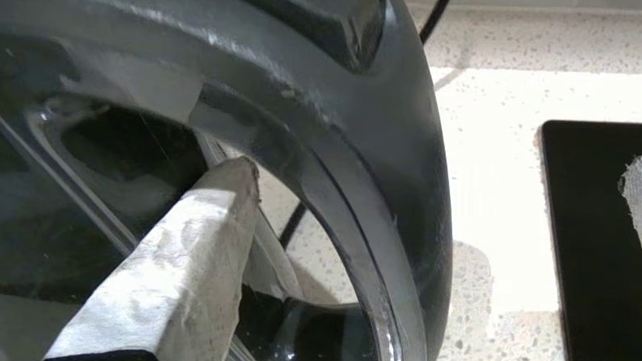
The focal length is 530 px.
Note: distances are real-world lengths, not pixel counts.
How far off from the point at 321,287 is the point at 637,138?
8.82 inches

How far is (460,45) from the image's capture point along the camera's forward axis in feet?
1.204

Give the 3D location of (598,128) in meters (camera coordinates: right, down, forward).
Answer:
(0.182, -0.035, 0.327)

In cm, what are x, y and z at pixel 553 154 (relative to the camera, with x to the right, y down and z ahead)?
(14.8, -1.7, 31.9)

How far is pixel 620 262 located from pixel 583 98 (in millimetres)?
127

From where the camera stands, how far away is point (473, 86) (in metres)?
0.364

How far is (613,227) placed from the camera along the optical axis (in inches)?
11.24

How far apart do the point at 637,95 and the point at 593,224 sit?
0.391 ft

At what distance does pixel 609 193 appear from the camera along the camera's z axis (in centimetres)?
29.9

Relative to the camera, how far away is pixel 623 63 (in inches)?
13.77

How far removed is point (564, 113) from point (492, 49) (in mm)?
68

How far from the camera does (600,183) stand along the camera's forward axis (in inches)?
11.96

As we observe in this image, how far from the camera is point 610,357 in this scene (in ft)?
0.799

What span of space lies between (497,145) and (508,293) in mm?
104

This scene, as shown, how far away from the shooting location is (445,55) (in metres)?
0.371

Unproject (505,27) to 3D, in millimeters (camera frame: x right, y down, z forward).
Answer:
(128, -106, 355)

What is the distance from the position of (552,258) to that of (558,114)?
0.113m

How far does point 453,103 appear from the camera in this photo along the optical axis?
1.174ft
